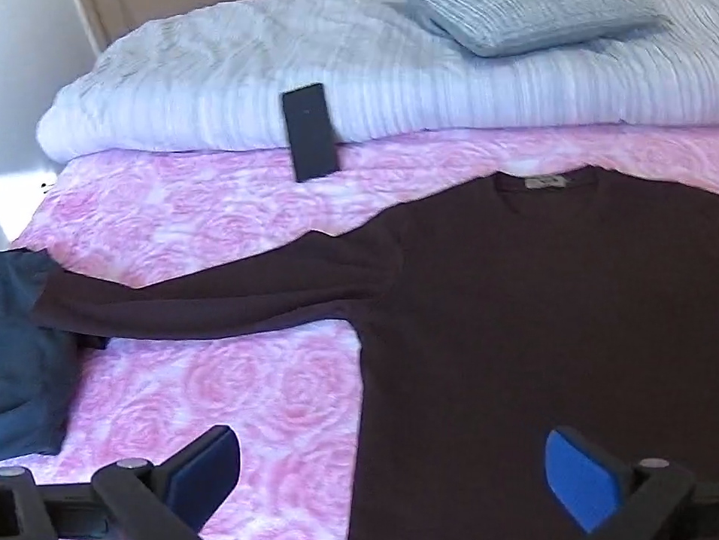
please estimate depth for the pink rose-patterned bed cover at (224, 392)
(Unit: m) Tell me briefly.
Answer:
0.629 m from the camera.
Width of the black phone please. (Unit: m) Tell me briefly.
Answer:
Around 0.079 m, I'd say.
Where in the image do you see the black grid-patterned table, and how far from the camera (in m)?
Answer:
The camera can't see the black grid-patterned table from here.
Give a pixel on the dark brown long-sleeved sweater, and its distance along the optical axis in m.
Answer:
(554, 331), 0.620 m
